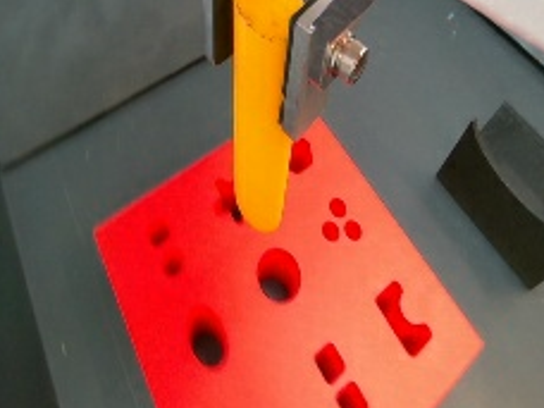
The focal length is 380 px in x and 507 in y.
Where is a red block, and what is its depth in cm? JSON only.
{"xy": [328, 332], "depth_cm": 28.9}
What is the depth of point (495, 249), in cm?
38.3
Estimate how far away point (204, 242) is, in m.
0.317
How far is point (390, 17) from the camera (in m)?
0.534
